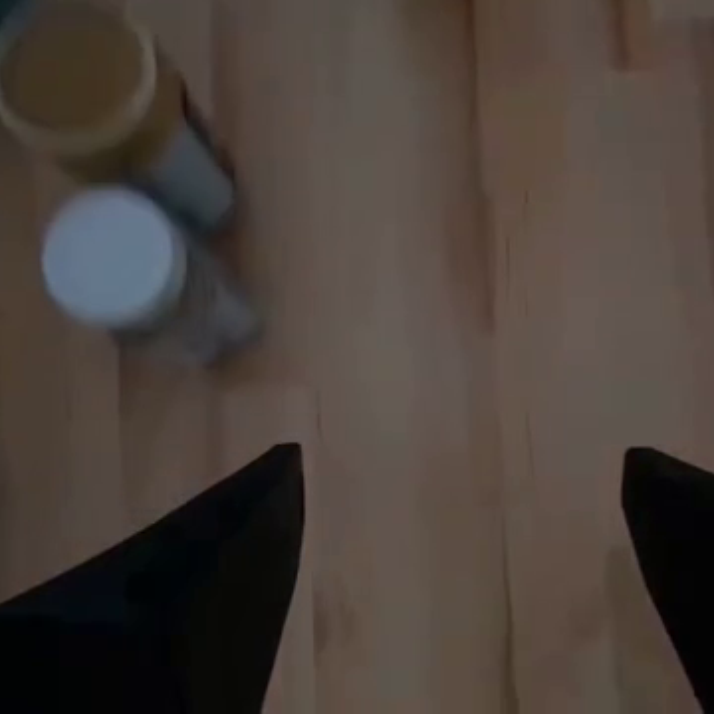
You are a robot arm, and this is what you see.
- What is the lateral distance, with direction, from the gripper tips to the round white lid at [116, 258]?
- It comes to 10.9 cm left.
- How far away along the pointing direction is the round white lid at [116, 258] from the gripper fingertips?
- Estimated 11.6 cm.
